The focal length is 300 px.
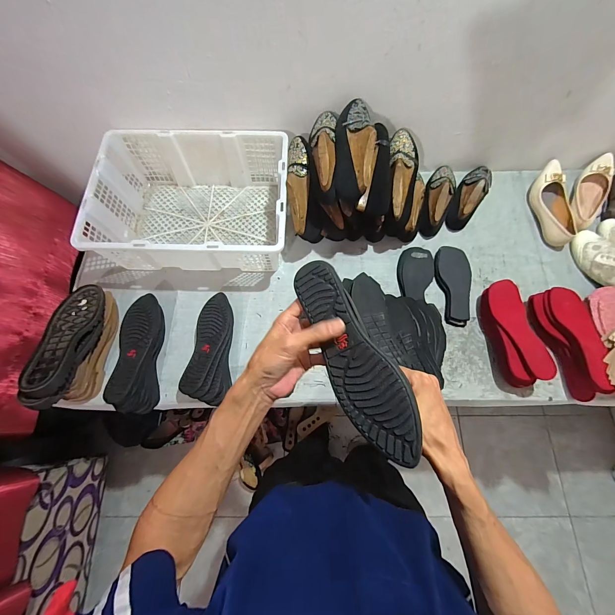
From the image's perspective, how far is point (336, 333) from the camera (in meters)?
0.344

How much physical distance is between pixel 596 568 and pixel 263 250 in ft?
5.493

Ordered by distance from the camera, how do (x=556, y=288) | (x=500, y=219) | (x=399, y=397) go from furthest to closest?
(x=500, y=219), (x=556, y=288), (x=399, y=397)

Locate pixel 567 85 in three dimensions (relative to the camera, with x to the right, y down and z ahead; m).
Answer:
(0.592, -0.506, 0.675)

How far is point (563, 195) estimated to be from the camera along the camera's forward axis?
830mm

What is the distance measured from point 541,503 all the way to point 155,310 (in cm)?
159.9

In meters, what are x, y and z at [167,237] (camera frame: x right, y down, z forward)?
(-0.391, -0.196, 0.827)

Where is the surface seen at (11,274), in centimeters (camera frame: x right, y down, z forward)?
(-72.5, -8.1, 72.7)

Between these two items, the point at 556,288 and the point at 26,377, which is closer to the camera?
the point at 26,377

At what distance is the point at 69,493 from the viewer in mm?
936

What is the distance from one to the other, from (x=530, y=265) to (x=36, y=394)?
3.822ft

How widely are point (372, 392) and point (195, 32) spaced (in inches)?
29.26

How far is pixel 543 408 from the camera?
131.8cm

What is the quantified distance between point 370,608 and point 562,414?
5.105ft

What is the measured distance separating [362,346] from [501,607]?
29.1cm

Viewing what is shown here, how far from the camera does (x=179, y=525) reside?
13.52 inches

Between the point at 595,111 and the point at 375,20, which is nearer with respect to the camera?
the point at 375,20

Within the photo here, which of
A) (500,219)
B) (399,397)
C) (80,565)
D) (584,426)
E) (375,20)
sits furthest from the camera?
(584,426)

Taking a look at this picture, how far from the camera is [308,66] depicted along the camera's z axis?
62.4 centimetres

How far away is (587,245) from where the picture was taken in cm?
76.9

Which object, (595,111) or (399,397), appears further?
(595,111)

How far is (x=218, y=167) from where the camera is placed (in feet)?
2.716

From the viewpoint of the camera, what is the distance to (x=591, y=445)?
1.269 m
